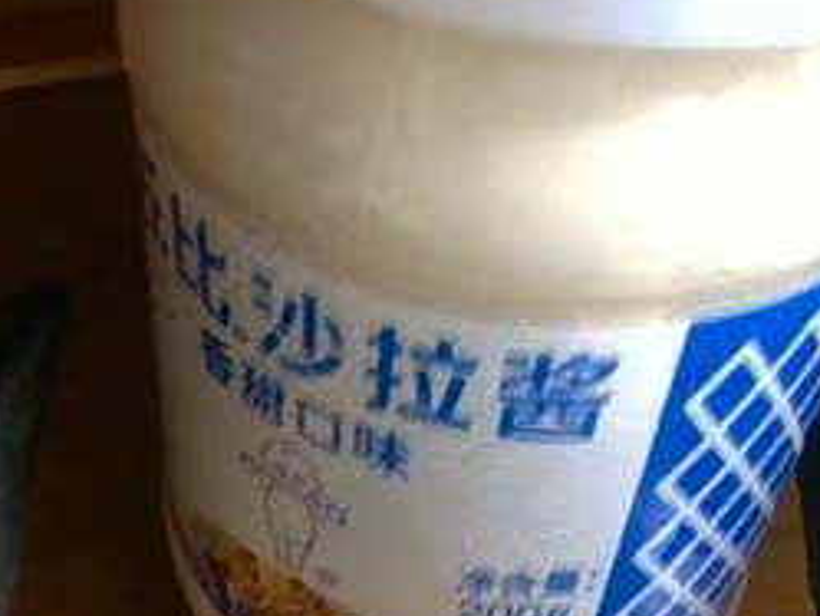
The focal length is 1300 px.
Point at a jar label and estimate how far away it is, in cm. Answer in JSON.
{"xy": [469, 522], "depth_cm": 8.8}
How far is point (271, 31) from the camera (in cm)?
7.3
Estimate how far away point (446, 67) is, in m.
0.069
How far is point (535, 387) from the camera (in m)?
0.079
